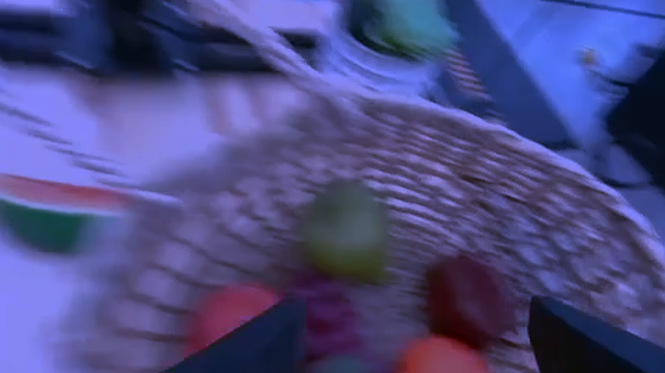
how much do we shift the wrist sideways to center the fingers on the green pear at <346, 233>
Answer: Best guess: 4 cm to the left.
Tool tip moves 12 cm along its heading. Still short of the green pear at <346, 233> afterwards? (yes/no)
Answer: yes
